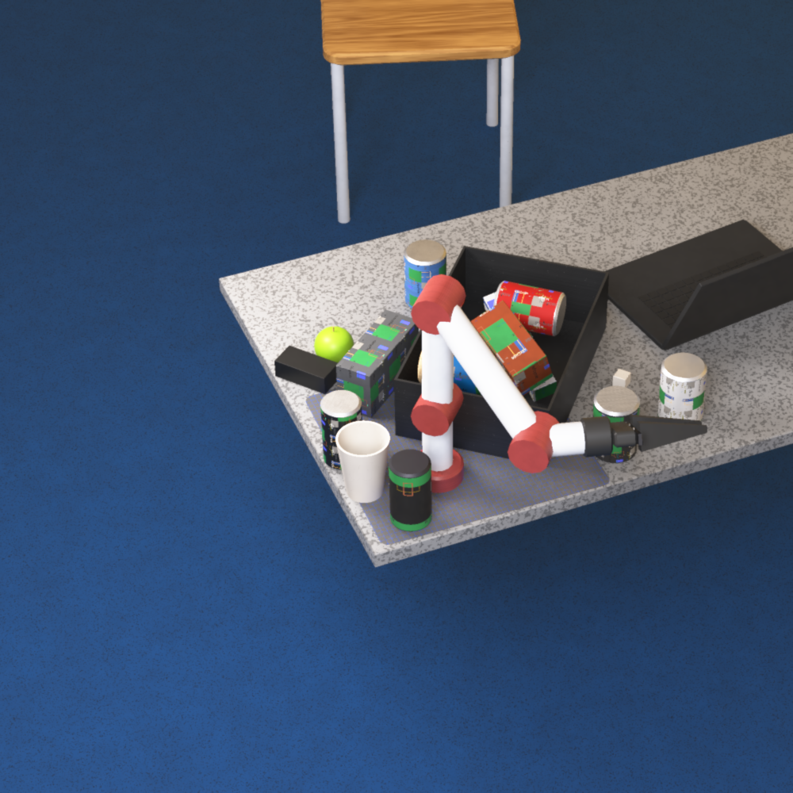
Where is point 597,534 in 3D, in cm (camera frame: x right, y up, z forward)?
(39.6, -27.3, 430.0)

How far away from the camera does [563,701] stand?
3.971 meters

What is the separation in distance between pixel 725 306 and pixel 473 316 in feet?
1.456

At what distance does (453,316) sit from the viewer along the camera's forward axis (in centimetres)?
326.1

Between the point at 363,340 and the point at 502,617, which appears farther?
the point at 502,617

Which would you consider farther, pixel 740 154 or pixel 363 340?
pixel 740 154

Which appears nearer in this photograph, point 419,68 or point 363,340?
point 363,340

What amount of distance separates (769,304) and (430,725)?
965 mm

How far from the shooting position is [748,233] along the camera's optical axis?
157.03 inches

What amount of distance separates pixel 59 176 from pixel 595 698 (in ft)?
6.786

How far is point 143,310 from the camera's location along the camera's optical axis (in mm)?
4876

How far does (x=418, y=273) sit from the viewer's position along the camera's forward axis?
3.792m

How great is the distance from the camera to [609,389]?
3.509m

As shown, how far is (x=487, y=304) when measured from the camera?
3.714 m

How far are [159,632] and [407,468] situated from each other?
95.5 cm

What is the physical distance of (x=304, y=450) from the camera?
4.508 meters

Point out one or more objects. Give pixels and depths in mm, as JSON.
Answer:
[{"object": "can", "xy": [534, 306], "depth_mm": 3618}]

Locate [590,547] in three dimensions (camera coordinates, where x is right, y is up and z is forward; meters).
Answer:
(0.380, -0.296, 4.273)
